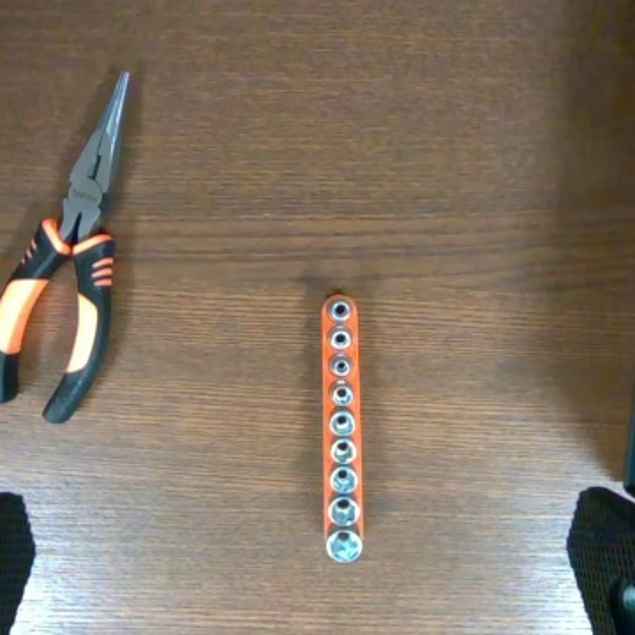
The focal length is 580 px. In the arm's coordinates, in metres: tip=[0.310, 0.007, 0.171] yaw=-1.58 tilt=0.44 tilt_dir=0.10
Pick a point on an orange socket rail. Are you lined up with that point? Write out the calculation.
Orange socket rail: pixel (341, 424)
Spot straight below the gripper: (321, 382)
Offset right in the picture ~ 0.009 m
Offset up in the picture ~ -0.019 m
Picture right, in the arm's axes = (cos(yaw), sin(yaw)) = (cos(-1.58), sin(-1.58)) = (-0.009, -1.000)
Picture up, in the arm's axes = (-sin(yaw), cos(yaw)) = (1.000, -0.009)
Move = offset right * picture right + offset up * picture up = 0.009 * (-0.009, -1.000) + (-0.019) * (1.000, -0.009) = (-0.019, -0.009) m
Goal = tip + move = (0.310, 0.007) + (-0.019, -0.009) = (0.291, -0.002) m
Length of the move = sqrt((-0.019)**2 + (-0.009)**2) = 0.021 m
Lined up (within 0.02 m)? 0.021 >= 0.02, so no
